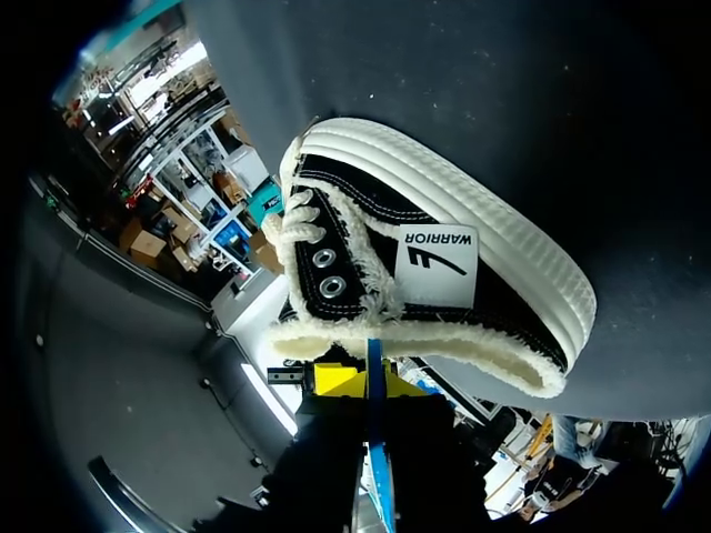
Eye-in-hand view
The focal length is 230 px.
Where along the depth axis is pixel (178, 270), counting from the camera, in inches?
around 93.4 in
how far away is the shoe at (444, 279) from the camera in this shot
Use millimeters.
around 92 mm
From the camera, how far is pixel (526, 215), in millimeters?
around 90 mm
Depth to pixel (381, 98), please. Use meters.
around 0.099 m
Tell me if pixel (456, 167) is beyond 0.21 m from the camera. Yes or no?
no
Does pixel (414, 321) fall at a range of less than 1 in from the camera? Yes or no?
no
